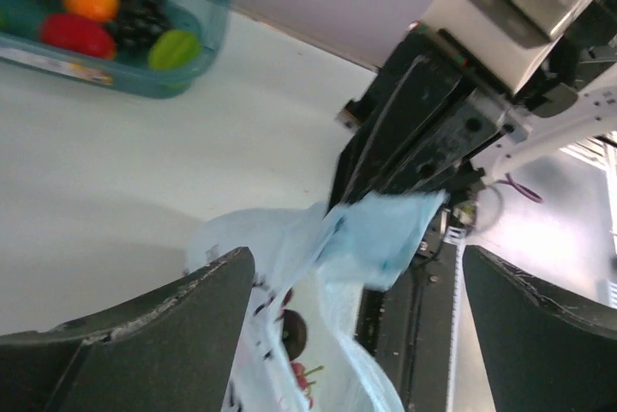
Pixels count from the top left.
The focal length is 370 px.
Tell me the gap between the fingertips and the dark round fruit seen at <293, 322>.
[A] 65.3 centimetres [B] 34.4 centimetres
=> [B] 34.4 centimetres
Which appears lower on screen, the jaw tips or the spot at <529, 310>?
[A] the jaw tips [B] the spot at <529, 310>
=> [B] the spot at <529, 310>
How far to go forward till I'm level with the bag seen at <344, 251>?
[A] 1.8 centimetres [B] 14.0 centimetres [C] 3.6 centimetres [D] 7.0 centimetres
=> [A] 1.8 centimetres
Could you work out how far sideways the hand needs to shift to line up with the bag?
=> 0.6 centimetres to the left
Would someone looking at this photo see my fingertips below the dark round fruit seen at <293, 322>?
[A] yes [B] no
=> [B] no
